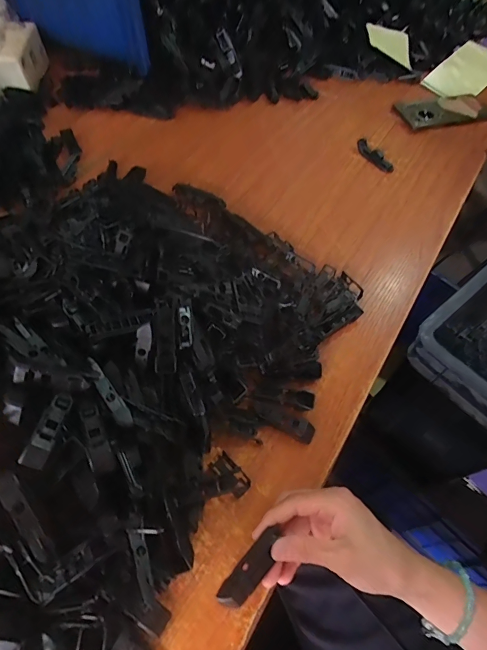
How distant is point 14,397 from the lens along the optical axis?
294mm

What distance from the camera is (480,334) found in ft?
2.530

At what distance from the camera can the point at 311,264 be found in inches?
19.71

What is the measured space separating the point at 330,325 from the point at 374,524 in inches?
8.17

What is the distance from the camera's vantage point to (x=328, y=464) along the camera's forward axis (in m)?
0.375

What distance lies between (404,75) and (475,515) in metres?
0.763

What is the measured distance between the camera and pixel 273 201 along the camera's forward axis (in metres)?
0.566

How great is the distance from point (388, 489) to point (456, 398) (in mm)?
421

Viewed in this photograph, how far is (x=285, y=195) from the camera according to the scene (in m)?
0.569

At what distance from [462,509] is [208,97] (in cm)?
75.2

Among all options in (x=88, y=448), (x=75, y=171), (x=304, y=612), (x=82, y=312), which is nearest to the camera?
(x=88, y=448)

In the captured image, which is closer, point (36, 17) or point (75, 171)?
point (75, 171)

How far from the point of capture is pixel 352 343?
1.453 feet

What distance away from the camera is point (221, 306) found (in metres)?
0.389

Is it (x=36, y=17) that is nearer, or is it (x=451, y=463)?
(x=451, y=463)

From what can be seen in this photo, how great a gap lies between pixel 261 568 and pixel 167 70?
0.724 meters

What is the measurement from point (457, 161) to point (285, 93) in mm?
317

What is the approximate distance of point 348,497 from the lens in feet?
1.042

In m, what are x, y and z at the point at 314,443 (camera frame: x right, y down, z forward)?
(0.068, 0.114, 0.381)

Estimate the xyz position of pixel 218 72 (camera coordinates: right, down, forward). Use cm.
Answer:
(-4.2, -43.4, 68.0)

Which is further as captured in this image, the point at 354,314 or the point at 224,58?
the point at 224,58

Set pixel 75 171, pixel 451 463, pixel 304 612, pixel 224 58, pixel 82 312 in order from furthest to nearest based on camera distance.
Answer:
pixel 224 58
pixel 75 171
pixel 451 463
pixel 304 612
pixel 82 312

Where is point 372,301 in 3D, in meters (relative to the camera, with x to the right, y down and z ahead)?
(0.156, -0.029, 0.478)
